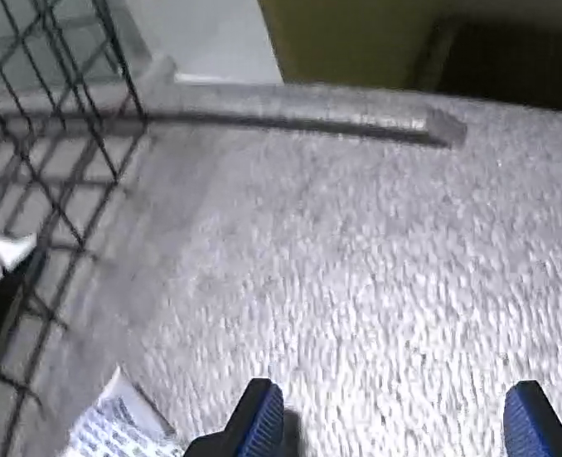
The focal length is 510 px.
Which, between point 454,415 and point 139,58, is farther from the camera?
point 139,58

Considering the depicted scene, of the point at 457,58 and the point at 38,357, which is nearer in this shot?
the point at 38,357

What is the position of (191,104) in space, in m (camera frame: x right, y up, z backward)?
(-0.036, 0.048, -0.195)

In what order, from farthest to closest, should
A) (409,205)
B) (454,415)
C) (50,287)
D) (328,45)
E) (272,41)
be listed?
(328,45), (272,41), (50,287), (409,205), (454,415)

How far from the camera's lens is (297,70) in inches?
13.24

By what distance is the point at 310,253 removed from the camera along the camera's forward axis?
14.5cm

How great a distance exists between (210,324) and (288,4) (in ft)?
0.773

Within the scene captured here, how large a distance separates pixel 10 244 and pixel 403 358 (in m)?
0.156

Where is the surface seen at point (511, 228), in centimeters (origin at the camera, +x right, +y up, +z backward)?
(6.4, 0.0, -13.2)

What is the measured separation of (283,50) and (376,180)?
0.652ft

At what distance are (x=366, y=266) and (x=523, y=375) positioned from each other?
51 mm

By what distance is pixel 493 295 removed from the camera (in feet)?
0.403

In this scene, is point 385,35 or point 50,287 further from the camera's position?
point 385,35

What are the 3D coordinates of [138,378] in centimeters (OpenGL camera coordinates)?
(-4.2, -4.2, -13.9)

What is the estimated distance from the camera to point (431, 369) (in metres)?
0.117

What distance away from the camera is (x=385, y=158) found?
15.7 cm

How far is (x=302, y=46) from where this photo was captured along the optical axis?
1.095ft

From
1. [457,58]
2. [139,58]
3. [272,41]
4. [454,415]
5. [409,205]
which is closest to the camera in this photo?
[454,415]

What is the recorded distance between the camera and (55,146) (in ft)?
0.709

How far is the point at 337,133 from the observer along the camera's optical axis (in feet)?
0.556

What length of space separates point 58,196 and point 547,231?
178 mm

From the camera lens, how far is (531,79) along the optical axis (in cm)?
60.6

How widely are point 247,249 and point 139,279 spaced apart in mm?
37
